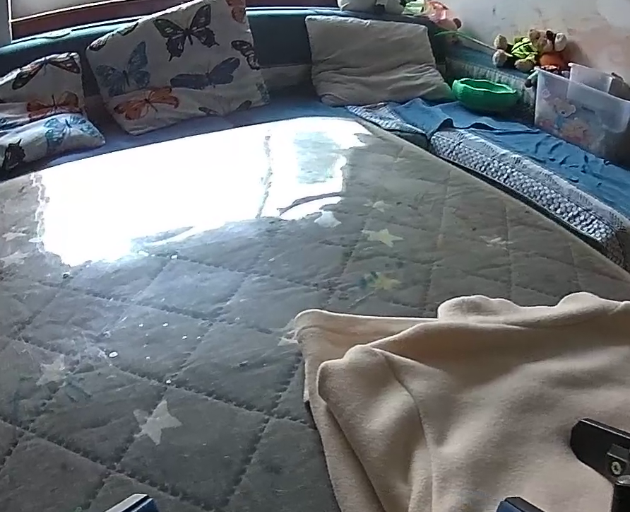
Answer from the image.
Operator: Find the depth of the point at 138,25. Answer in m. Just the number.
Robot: 1.67
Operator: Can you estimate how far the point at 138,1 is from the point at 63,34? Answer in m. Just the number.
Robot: 0.53
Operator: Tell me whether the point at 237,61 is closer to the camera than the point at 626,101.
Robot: No.
